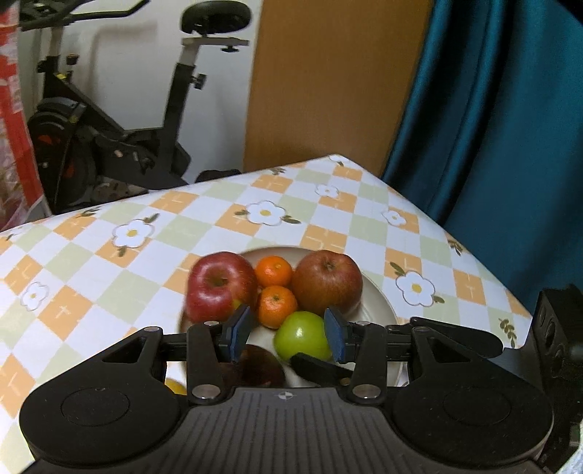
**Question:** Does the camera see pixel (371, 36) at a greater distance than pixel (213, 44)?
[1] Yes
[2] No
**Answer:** 2

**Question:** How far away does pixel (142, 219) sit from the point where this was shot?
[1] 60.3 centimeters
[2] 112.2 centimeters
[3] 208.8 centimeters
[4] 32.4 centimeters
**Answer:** 4

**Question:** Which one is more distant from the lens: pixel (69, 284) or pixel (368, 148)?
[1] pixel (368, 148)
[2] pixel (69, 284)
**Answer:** 1

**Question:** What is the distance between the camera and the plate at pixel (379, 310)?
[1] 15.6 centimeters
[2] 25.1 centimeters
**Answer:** 2

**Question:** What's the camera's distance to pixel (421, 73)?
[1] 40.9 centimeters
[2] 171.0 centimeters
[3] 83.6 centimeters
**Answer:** 1

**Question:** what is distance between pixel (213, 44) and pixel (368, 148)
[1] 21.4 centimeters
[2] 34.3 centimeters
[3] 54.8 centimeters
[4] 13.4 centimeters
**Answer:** 3

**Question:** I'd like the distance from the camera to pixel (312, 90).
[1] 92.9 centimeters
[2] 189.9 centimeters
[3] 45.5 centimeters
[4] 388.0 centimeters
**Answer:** 3

